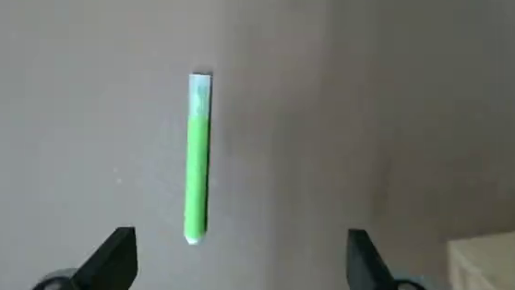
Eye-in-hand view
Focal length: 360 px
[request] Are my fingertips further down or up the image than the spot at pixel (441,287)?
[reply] Up.
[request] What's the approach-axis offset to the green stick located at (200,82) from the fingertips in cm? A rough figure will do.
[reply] 11 centimeters.
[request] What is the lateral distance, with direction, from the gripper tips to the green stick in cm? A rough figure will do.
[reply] 4 centimeters left.
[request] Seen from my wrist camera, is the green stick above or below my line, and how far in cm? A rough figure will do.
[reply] 6 centimeters up.
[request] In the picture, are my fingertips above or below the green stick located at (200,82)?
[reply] Below.
